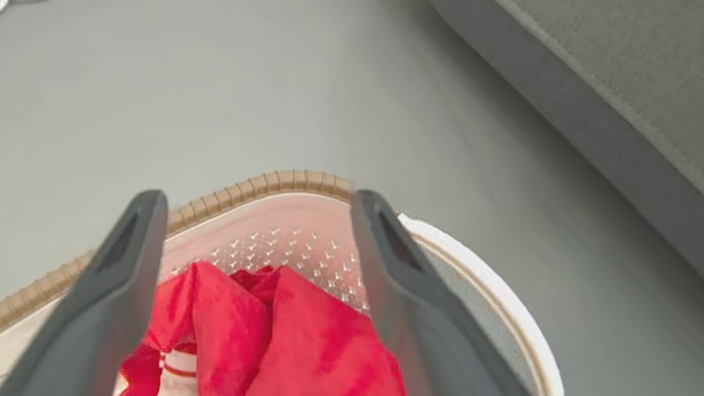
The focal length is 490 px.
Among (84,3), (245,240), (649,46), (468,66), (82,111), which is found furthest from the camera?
(468,66)

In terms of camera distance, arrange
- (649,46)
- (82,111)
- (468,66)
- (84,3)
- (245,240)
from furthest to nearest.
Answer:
(468,66)
(84,3)
(82,111)
(649,46)
(245,240)

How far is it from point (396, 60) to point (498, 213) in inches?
7.24

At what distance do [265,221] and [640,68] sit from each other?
27.2 cm

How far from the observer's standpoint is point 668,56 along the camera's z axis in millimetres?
333

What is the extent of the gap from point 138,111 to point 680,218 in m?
0.443

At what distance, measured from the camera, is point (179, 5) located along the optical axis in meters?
0.478

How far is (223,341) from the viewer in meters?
0.245

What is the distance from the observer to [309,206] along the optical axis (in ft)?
0.864

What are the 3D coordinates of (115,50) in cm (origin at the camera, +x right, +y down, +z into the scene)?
(-22.6, -14.2, 43.5)

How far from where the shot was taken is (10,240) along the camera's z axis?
340mm

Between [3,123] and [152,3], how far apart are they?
191mm

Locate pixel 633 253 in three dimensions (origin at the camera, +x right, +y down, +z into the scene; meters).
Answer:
(0.246, 0.049, 0.475)

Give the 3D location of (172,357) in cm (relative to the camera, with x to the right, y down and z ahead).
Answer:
(-10.7, 9.5, 28.3)

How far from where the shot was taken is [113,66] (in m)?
0.428

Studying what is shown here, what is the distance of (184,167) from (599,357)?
368mm

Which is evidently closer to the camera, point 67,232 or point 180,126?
point 67,232

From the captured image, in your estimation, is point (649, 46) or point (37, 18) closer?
point (649, 46)

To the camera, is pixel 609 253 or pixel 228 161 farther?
pixel 609 253

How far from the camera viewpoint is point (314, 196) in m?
0.256

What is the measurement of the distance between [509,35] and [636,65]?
0.346ft

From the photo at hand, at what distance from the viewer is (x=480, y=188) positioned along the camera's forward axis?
1.534ft

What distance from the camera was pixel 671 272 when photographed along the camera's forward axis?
47.5 cm
